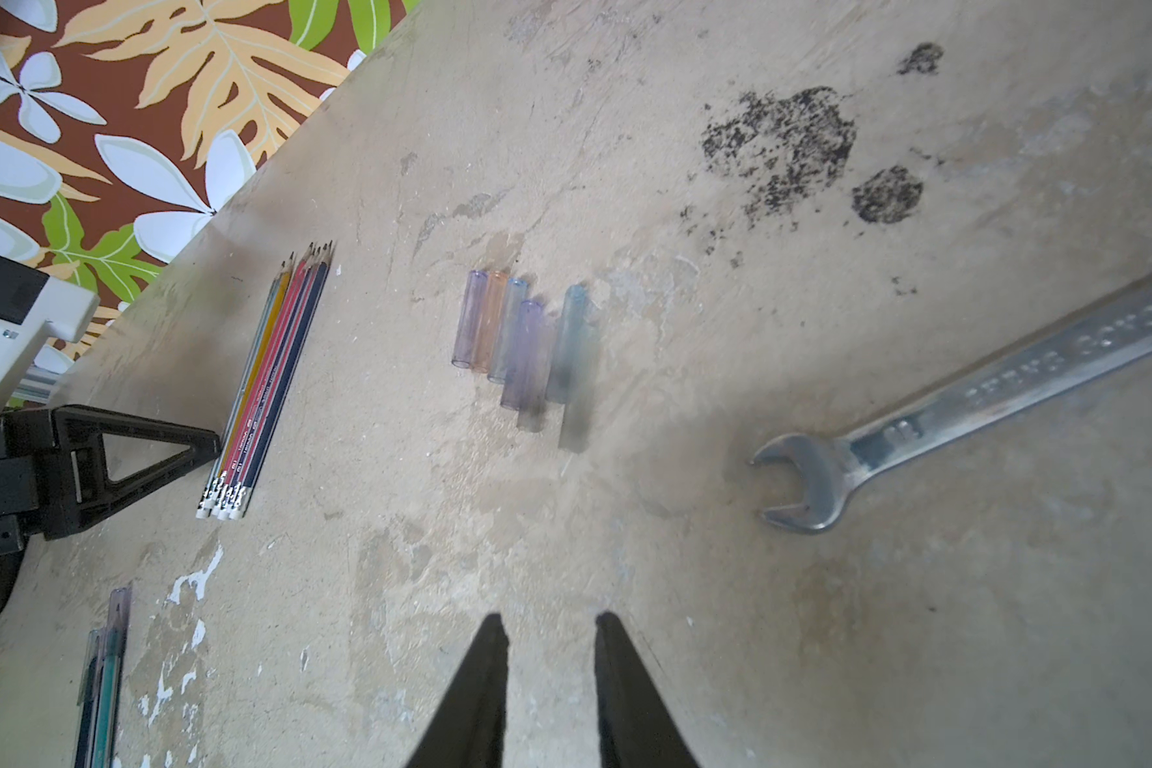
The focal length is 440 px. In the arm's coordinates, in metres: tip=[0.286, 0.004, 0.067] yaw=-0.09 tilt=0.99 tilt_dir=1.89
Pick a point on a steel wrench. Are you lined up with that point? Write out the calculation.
Steel wrench: pixel (1033, 383)
Where the gripper would land if it went straight down: (643, 624)
Error right in the image: about 0.107 m
Error up in the image: about 0.054 m
Image right, in the arm's axes = (cos(yaw), sin(yaw)) = (cos(-0.09), sin(-0.09)) = (0.996, -0.090)
Image up, in the arm's axes = (-sin(yaw), cos(yaw)) = (0.090, 0.996)
Move = error right * image right + error up * image up = 0.107 * (0.996, -0.090) + 0.054 * (0.090, 0.996) = (0.111, 0.044) m
Goal = tip + move = (0.286, 0.004) + (0.111, 0.044) = (0.397, 0.048) m
Distance to move = sqrt(0.111^2 + 0.044^2) = 0.119 m
Lined up (within 0.02 m)? 0.119 >= 0.02, so no
